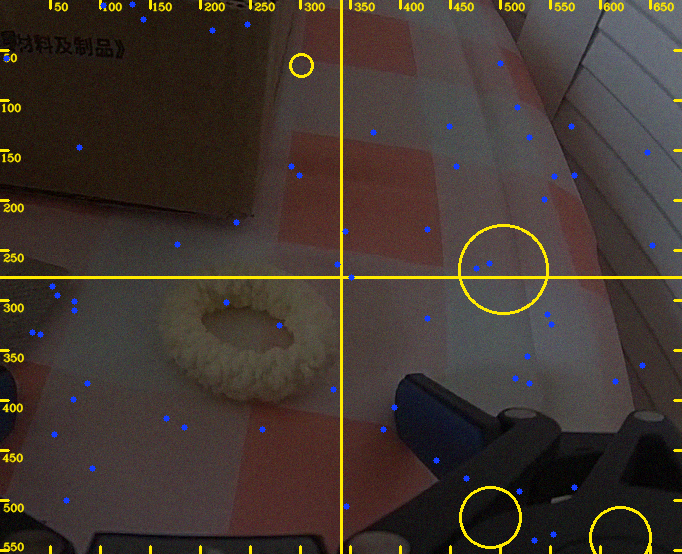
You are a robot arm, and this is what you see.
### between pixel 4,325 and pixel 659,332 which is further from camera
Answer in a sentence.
From the camera's viewpoint, the farther of pixel 4,325 and pixel 659,332 is pixel 659,332.

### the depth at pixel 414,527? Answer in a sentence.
The range from the camera to pixel 414,527 is 7.1 centimeters.

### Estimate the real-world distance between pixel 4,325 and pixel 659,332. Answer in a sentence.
distance from pixel 4,325 to pixel 659,332 is roughly 30.7 centimeters

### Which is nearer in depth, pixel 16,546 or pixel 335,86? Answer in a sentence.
Between pixel 16,546 and pixel 335,86, the one more in the foreground is pixel 16,546.

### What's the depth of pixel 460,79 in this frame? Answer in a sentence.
Pixel 460,79 sits 27.4 centimeters from the camera.

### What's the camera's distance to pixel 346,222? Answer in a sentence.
In camera coordinates, pixel 346,222 has a depth of 19.8 centimeters.

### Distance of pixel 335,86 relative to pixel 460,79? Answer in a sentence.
Pixel 460,79 and pixel 335,86 are 6.9 centimeters apart.

